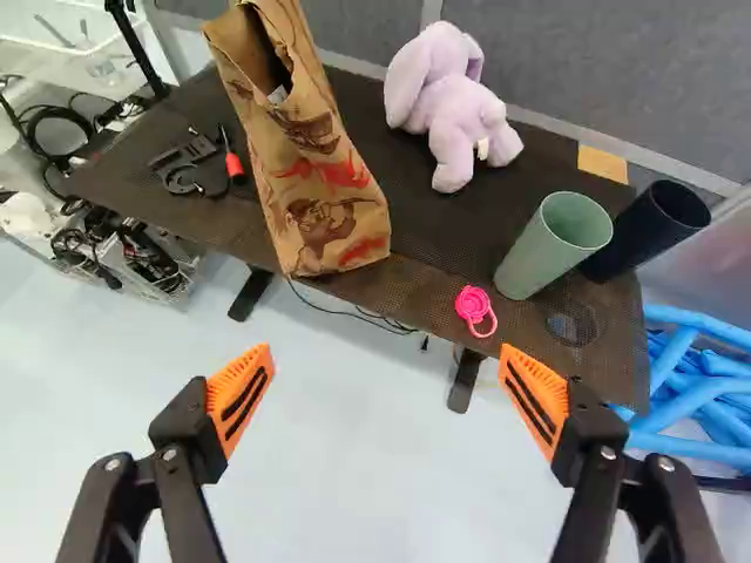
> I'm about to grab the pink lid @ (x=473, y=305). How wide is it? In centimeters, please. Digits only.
5.1
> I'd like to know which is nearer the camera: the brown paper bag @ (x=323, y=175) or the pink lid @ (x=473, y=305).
brown paper bag
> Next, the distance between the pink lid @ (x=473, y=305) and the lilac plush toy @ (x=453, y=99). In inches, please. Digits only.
15.3
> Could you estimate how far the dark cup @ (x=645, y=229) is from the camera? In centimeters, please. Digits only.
40.1
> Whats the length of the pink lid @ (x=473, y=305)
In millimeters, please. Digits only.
89
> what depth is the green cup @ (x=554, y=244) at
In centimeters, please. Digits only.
34.6
